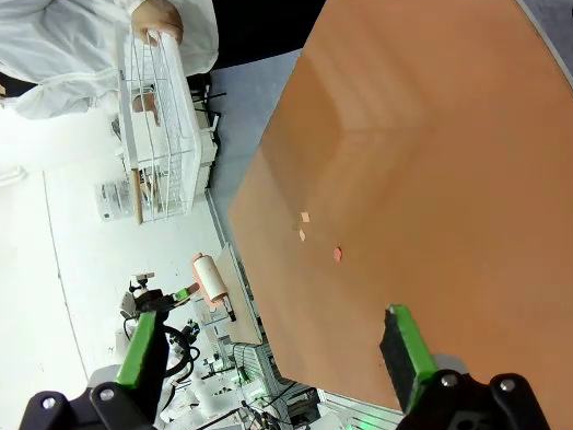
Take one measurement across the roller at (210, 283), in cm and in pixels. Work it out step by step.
Real span ≈ 13.7 cm
Edges: (197, 254), (220, 305)
Span in the image = sqrt((220 - 197)^2 + (305 - 254)^2) = 56 px
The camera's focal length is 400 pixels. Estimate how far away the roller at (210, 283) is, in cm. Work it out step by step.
Distance = focal length * real span / span in the image = 400 * 13.7 / 56 = 97.9 cm
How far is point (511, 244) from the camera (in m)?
0.332
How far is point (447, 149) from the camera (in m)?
0.386
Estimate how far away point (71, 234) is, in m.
4.590
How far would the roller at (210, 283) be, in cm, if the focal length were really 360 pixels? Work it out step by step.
Distance = focal length * real span / span in the image = 360 * 13.7 / 56 = 88.1 cm
